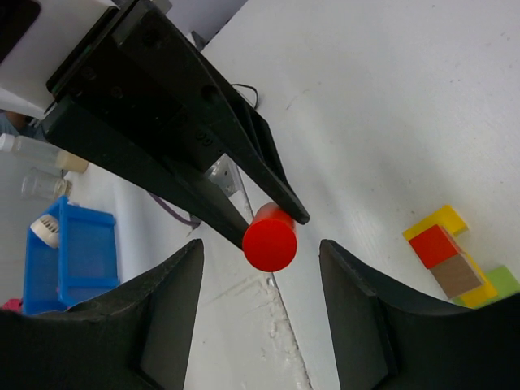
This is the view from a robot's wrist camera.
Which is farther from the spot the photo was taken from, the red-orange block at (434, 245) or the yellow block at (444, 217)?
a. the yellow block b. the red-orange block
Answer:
a. the yellow block
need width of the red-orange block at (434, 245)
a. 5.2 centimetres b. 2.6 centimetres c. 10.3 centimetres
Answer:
b. 2.6 centimetres
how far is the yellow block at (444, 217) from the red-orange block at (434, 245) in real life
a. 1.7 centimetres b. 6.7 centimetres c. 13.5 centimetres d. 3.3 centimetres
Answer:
b. 6.7 centimetres
